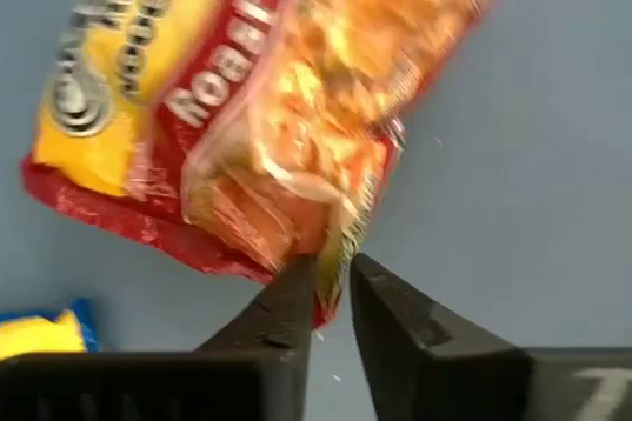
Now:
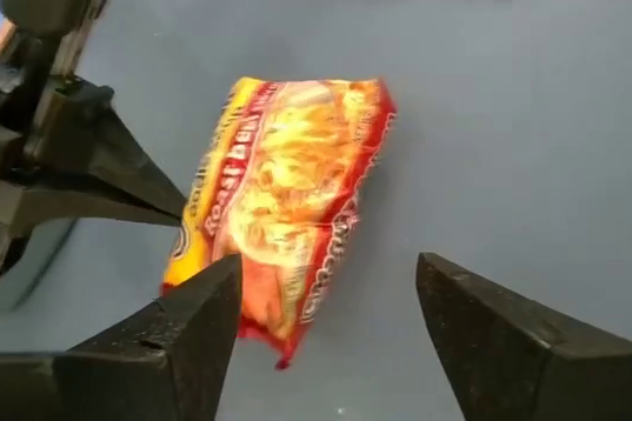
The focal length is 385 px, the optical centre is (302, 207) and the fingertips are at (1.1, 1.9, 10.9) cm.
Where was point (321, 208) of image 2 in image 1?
[388, 112]
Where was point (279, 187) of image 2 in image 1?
[333, 62]
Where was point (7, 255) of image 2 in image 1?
out of view
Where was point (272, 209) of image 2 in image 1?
[316, 100]
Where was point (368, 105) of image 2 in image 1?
out of view
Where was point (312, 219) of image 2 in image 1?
[374, 126]
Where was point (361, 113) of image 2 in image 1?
out of view
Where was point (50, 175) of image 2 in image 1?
out of view
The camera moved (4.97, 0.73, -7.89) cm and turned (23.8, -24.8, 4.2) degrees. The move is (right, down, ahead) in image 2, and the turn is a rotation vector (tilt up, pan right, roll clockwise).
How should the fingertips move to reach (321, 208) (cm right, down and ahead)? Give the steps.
Same point in image 1: (388, 112)
Lens distortion: small
Corrected for the turn = (388, 112) rotated by (-23.8, 24.8, -4.2) degrees = (591, 260)
Parallax in x = 591 − 321 = 270 px
Pixels from centre = 591 − 302 = 289 px
Depth = (focal length × move right − pixels from centre × move ahead) / parallax = (385 × 4.97 − 289 × (-7.89)) / 270 = (1913.45 − (-2280.21)) / 270 = 4193.66 / 270 = 15.5 cm
Right of the camera = (x − centre x) × depth / focal length = (321 − 302) × 15.5 / 385 = 0.8 cm
Down from the camera = (y − centre y) × depth / focal length = (208 − 207) × 15.5 / 385 = 0.0 cm
Offset = (right, down, depth) − fingertips = (0.8, 0.0, 15.5) − (1.1, 1.9, 10.9) = (-0.3, -1.9, 4.6) cm
Would the fingertips close on that exact spot? no
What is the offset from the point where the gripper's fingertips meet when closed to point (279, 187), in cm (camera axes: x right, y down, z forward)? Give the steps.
Same point in image 1: (333, 62)
Lens distortion: small
Corrected for the turn = (333, 62) rotated by (-23.8, 24.8, -4.2) degrees = (506, 215)
Parallax in x = 506 − 279 = 227 px
Pixels from centre = 506 − 302 = 204 px
Depth = (focal length × move right − pixels from centre × move ahead) / parallax = (385 × 4.97 − 204 × (-7.89)) / 227 = (1913.45 − (-1609.56)) / 227 = 3523.01 / 227 = 15.5 cm
Right of the camera = (x − centre x) × depth / focal length = (279 − 302) × 15.5 / 385 = -0.9 cm
Down from the camera = (y − centre y) × depth / focal length = (187 − 207) × 15.5 / 385 = -0.8 cm
Offset = (right, down, depth) − fingertips = (-0.9, -0.8, 15.5) − (1.1, 1.9, 10.9) = (-2.0, -2.7, 4.6) cm
Would the fingertips close on that exact spot? no
